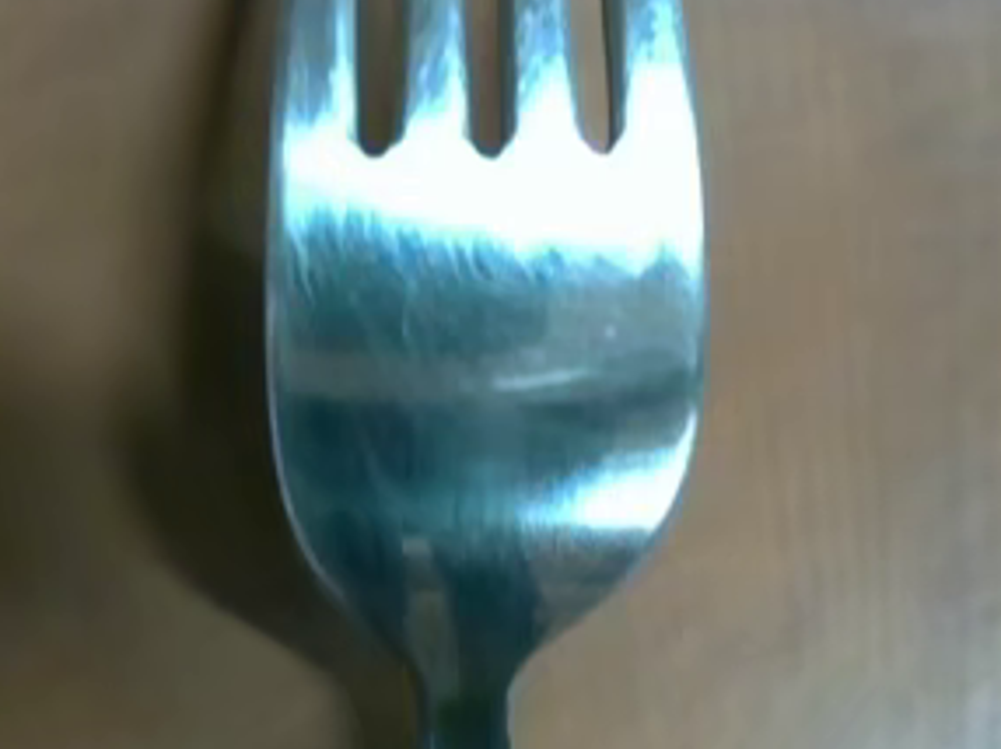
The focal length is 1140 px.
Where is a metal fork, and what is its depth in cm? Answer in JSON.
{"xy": [484, 281], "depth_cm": 7.7}
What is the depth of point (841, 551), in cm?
9.8
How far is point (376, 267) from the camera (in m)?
0.08
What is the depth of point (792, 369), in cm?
9.1
